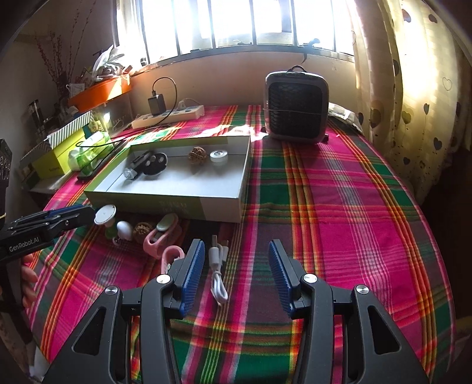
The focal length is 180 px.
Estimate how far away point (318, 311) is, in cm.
5.5
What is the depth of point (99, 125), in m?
0.51
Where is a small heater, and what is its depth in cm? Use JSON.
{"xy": [295, 97], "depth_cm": 25.9}
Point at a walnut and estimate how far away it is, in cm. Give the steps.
Location: (197, 156)
Edges: (191, 163), (204, 149)
Span in the image = √((204 - 191)² + (163 - 149)²) = 19 px
Actual span ≈ 2.8 cm
Depth = focal length × actual span / span in the image = 180 × 2.8 / 19 = 26.5 cm
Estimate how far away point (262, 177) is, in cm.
25.0
